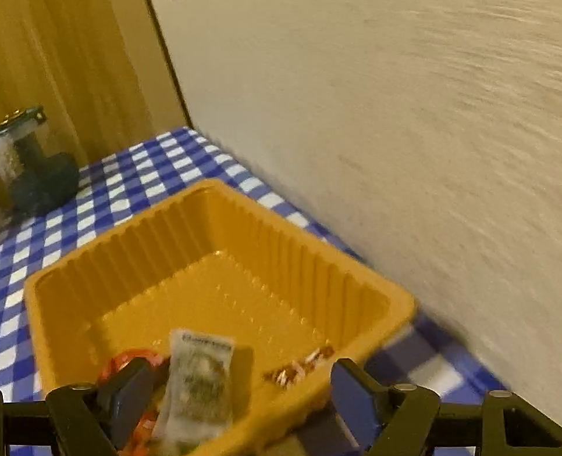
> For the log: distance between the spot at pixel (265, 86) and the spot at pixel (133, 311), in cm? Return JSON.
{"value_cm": 25.2}
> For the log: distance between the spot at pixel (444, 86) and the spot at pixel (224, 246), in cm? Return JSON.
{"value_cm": 27.5}
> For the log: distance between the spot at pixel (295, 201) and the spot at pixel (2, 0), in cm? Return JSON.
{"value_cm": 59.7}
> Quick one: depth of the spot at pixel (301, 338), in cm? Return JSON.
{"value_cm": 31.2}
